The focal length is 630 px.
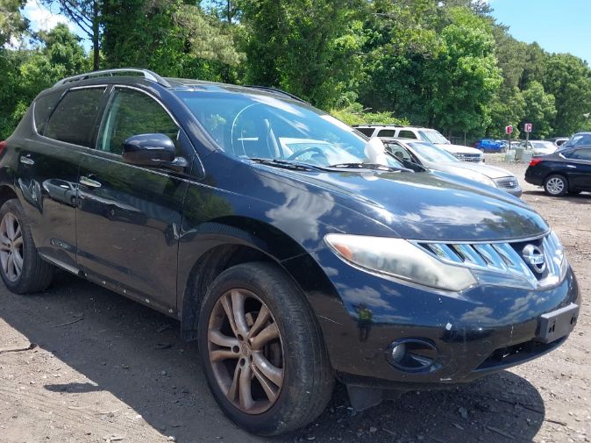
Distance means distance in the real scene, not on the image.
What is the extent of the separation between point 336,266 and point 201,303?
106 centimetres

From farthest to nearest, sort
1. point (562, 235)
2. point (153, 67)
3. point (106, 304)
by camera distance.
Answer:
point (153, 67) → point (562, 235) → point (106, 304)

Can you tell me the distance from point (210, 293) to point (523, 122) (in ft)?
271

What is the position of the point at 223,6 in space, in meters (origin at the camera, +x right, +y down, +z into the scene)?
(-3.66, -10.84, 32.11)

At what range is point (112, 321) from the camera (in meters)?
4.78

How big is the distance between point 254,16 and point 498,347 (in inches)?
1100

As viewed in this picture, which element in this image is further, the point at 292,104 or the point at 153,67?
the point at 153,67

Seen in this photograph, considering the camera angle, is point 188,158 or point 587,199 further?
point 587,199

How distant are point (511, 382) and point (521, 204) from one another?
114 cm

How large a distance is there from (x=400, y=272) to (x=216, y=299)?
102 centimetres

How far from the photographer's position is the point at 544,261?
3156 mm

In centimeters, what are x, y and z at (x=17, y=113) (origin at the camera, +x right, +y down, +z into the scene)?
(-1114, -432, 2499)

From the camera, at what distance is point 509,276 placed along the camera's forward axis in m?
2.88

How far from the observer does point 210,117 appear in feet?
12.5

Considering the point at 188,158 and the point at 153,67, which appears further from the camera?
the point at 153,67

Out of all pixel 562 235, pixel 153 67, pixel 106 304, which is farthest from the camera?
pixel 153 67

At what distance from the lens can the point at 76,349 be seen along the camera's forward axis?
13.8 feet

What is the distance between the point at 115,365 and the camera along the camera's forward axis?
397 cm

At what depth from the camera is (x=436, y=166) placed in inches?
537

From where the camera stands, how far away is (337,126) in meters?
4.50

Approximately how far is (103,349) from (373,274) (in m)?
2.30

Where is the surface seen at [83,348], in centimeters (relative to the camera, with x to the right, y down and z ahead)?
(-144, 87, 424)

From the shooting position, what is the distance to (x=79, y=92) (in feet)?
15.9
